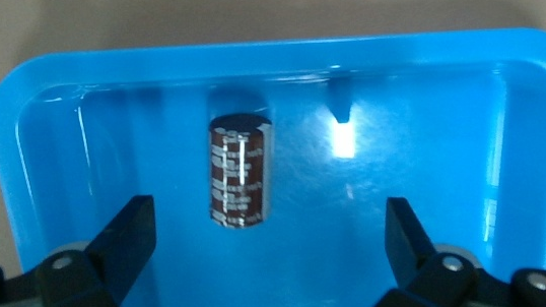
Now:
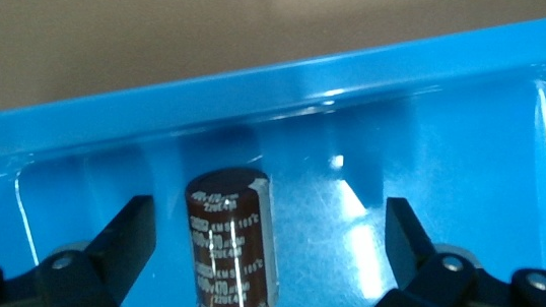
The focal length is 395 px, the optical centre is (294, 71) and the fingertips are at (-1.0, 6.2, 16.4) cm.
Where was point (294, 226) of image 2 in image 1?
[287, 163]
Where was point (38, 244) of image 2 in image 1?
[91, 151]
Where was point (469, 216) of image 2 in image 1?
[425, 173]
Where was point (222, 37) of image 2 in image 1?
[247, 11]
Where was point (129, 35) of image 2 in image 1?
[174, 1]
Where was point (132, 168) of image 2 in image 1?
[169, 103]
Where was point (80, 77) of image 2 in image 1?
[134, 29]
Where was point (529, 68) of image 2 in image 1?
[490, 65]
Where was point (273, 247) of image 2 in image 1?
[270, 175]
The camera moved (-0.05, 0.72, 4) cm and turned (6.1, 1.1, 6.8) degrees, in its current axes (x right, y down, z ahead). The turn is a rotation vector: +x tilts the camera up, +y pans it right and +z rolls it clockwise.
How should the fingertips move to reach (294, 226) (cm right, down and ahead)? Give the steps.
Same point in image 1: (287, 163)
Lens distortion: small
Corrected for the turn = (287, 163) rotated by (-6.1, -1.1, -6.8) degrees = (293, 209)
Parallax in y = 209 - 226 = -17 px
Pixels from centre = 209 - 71 = 138 px
Depth = (focal length * move down - pixels from centre * move ahead) / parallax = (395 * 0.72 - 138 * 4) / (-17) = (284.4 - 552) / (-17) = -267.6 / (-17) = 15.7 cm
Right of the camera = (x - centre x) * depth / focal length = (294 - 294) * 15.7 / 395 = 0.0 cm
Down from the camera = (y - centre y) * depth / focal length = (226 - 71) * 15.7 / 395 = 6.2 cm
Offset = (right, down, depth) - fingertips = (0.0, 6.2, 15.7) - (-1.0, 6.2, 16.4) = (1.0, 0.0, -0.7) cm
Between the fingers? yes
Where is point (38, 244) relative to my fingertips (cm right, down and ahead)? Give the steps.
Same point in image 1: (91, 151)
Lens distortion: small
Corrected for the turn = (91, 151) rotated by (-6.1, -1.1, -6.8) degrees = (89, 222)
Parallax in x = 89 - 38 = 51 px
Pixels from centre = 89 - 294 = -205 px
Depth = (focal length * move right - pixels from centre * move ahead) / parallax = (395 * (-0.05) - (-205) * 4) / 51 = (-19.75 - (-820)) / 51 = 800.25 / 51 = 15.7 cm
Right of the camera ≈ -10.3 cm
Down from the camera ≈ 7.0 cm
Offset = (right, down, depth) - fingertips = (-10.3, 7.0, 15.7) - (-1.0, 6.2, 16.4) = (-9.3, 0.8, -0.7) cm
Between the fingers? no
